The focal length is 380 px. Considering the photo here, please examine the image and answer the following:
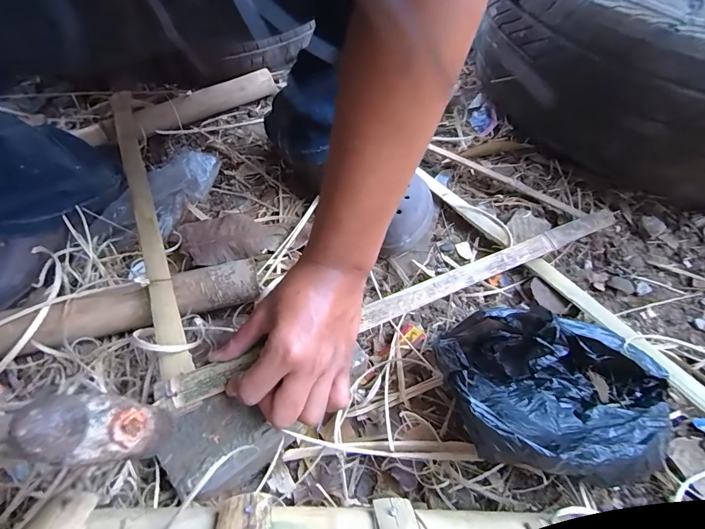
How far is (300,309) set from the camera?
266mm

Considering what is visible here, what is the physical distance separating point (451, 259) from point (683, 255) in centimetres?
28.8

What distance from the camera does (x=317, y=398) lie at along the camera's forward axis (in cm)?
26.9

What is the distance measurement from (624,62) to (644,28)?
0.03 metres

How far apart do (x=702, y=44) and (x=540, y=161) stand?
194mm

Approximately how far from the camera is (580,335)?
34.3 cm

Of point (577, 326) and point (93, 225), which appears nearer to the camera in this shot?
point (577, 326)

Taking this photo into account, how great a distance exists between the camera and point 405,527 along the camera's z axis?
0.23 meters

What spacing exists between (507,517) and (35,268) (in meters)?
0.49

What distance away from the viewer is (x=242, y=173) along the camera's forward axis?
0.53 meters

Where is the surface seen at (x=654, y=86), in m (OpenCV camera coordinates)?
(0.311, -0.183, 0.387)

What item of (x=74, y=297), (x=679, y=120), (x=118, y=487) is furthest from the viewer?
(x=679, y=120)

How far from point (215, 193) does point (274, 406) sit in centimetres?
33.8

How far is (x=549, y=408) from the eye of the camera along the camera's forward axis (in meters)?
0.33

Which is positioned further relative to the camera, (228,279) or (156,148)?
(156,148)

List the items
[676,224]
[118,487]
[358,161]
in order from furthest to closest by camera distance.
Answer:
[676,224]
[118,487]
[358,161]

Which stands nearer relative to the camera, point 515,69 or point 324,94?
point 324,94

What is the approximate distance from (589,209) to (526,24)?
251 millimetres

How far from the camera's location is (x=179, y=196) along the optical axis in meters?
0.46

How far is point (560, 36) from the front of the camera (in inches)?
17.49

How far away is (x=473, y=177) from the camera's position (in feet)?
1.74

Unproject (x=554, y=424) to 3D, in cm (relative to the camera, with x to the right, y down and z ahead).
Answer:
(17.1, 13.6, 31.9)

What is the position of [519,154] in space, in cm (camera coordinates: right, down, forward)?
(24.1, -15.8, 54.4)
